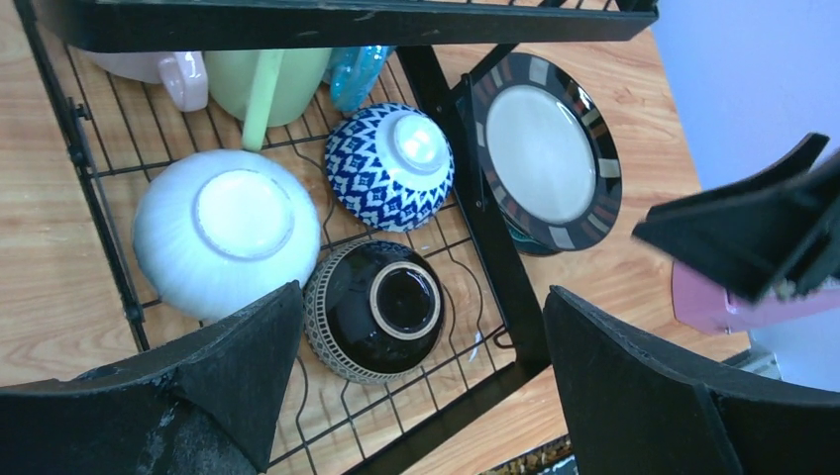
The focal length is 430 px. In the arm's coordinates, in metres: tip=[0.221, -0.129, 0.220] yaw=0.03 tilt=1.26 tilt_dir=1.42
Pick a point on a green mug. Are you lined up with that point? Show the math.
Green mug: pixel (263, 79)
Where the gripper would land, going straight down: (287, 339)
Error right in the image ≈ -0.053 m
Error up in the image ≈ 0.145 m
Image right, in the arm's axes = (cos(yaw), sin(yaw)) = (cos(0.03), sin(0.03)) = (1.000, 0.030)
Image up, in the arm's axes = (-sin(yaw), cos(yaw)) = (-0.030, 1.000)
Move = error right × image right + error up × image up = -0.053 × (1.000, 0.030) + 0.145 × (-0.030, 1.000) = (-0.057, 0.143) m
Goal = tip + move = (0.221, -0.129) + (-0.057, 0.143) = (0.164, 0.014) m
Distance to move = √((-0.057)² + 0.143²) = 0.154 m
Lined up (within 0.02 m)? 0.154 ≥ 0.02, so no
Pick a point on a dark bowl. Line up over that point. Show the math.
Dark bowl: pixel (374, 289)
Where the gripper would land, going straight down: (287, 339)
Error right in the image ≈ 0.035 m
Error up in the image ≈ 0.028 m
Image right, in the arm's axes = (cos(yaw), sin(yaw)) = (cos(0.03), sin(0.03)) = (1.000, 0.030)
Image up, in the arm's axes = (-sin(yaw), cos(yaw)) = (-0.030, 1.000)
Move = error right × image right + error up × image up = 0.035 × (1.000, 0.030) + 0.028 × (-0.030, 1.000) = (0.034, 0.029) m
Goal = tip + move = (0.221, -0.129) + (0.034, 0.029) = (0.255, -0.100) m
Distance to move = √(0.034² + 0.029²) = 0.045 m
Lined up already (within 0.02 m)? 0.045 ≥ 0.02, so no
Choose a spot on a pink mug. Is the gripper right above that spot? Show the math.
Pink mug: pixel (173, 68)
Where the gripper would land, going straight down: (287, 339)
Error right in the image ≈ -0.103 m
Error up in the image ≈ 0.156 m
Image right, in the arm's axes = (cos(yaw), sin(yaw)) = (cos(0.03), sin(0.03)) = (1.000, 0.030)
Image up, in the arm's axes = (-sin(yaw), cos(yaw)) = (-0.030, 1.000)
Move = error right × image right + error up × image up = -0.103 × (1.000, 0.030) + 0.156 × (-0.030, 1.000) = (-0.108, 0.153) m
Goal = tip + move = (0.221, -0.129) + (-0.108, 0.153) = (0.113, 0.024) m
Distance to move = √((-0.108)² + 0.153²) = 0.187 m
Lined up (within 0.02 m)? 0.187 ≥ 0.02, so no
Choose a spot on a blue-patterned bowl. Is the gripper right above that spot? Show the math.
Blue-patterned bowl: pixel (389, 152)
Where the gripper would land, going straight down: (287, 339)
Error right in the image ≈ 0.045 m
Error up in the image ≈ 0.137 m
Image right, in the arm's axes = (cos(yaw), sin(yaw)) = (cos(0.03), sin(0.03)) = (1.000, 0.030)
Image up, in the arm's axes = (-sin(yaw), cos(yaw)) = (-0.030, 1.000)
Move = error right × image right + error up × image up = 0.045 × (1.000, 0.030) + 0.137 × (-0.030, 1.000) = (0.041, 0.138) m
Goal = tip + move = (0.221, -0.129) + (0.041, 0.138) = (0.262, 0.009) m
Distance to move = √(0.041² + 0.138²) = 0.144 m
Lined up (within 0.02 m)? 0.144 ≥ 0.02, so no
